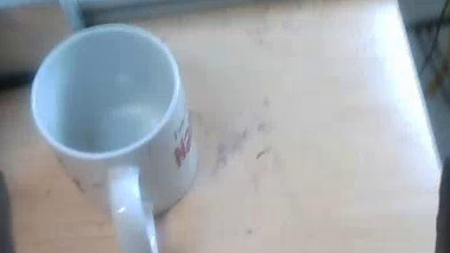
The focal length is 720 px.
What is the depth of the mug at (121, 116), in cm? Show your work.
True span ≈ 12.2 cm
Edges: (67, 39), (180, 199)
Apparent span = √((180 − 67)² + (199 − 39)²) = 196 px
Distance = focal length × true span ÷ apparent span = 720 × 12.2 ÷ 196 = 44.8 cm
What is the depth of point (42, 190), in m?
0.46
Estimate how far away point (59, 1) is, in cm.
44.3
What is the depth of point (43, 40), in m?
0.47
